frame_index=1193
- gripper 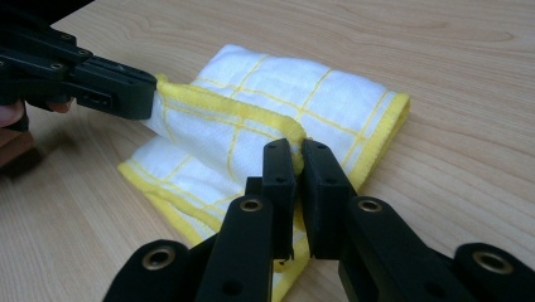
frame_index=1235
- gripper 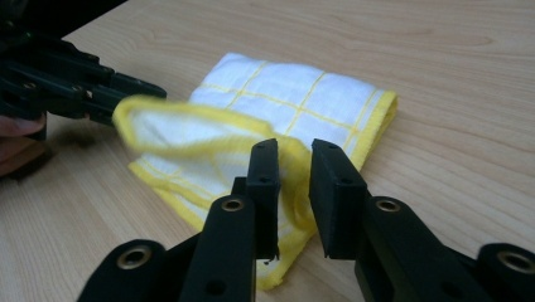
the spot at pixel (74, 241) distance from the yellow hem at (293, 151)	15.6 centimetres
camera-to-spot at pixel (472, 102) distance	17.0 centimetres
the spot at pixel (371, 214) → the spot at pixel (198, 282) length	4.3 centimetres
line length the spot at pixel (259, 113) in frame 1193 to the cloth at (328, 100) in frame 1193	5.6 centimetres
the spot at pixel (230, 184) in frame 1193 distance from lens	13.1 centimetres
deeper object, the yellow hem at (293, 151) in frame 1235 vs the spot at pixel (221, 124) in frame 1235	the spot at pixel (221, 124) in frame 1235
